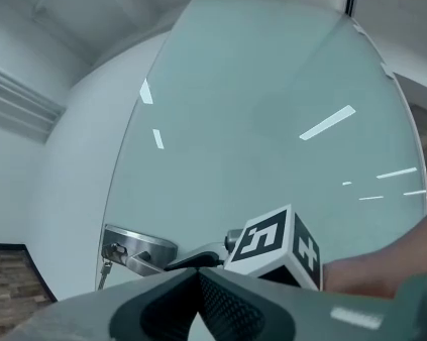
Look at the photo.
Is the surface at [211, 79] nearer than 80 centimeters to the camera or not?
yes
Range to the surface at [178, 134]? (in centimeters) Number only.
54.6
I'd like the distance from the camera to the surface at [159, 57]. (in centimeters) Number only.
81.5
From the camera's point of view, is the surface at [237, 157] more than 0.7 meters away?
no
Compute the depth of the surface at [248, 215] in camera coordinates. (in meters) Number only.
0.389
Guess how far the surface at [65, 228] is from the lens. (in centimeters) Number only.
67.3
